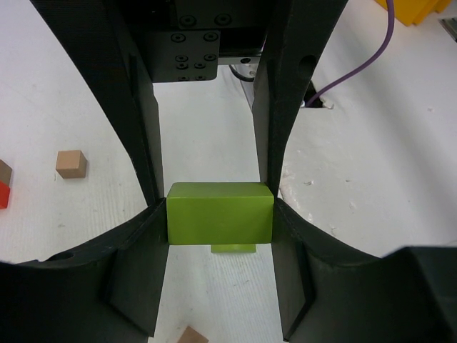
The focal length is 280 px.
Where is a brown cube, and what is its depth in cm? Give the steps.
Pixel: (5, 169)
Edges: (6, 163), (6, 184)
Apparent size = 184 − 163 = 21 px
Physical size ≈ 2.5 cm
Depth = focal length × physical size ÷ apparent size = 280 × 2.5 ÷ 21 = 33.3 cm
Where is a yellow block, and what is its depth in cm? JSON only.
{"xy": [411, 16], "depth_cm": 59.9}
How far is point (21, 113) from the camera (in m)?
0.376
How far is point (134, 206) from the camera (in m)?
0.342
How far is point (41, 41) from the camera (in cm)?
43.7
